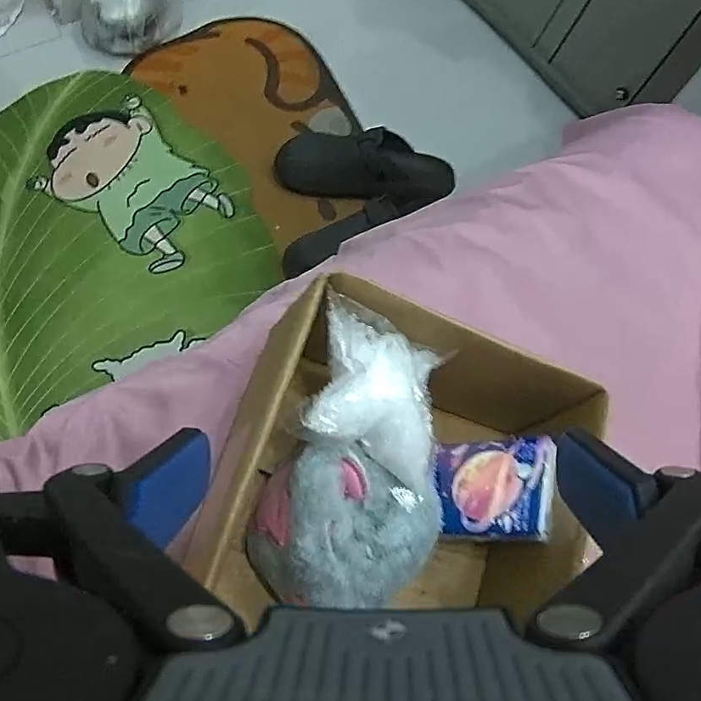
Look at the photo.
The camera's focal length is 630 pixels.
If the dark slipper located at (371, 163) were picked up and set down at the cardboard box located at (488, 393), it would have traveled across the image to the right.
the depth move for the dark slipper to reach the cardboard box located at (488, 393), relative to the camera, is closer
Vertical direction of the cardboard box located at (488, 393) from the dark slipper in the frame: down
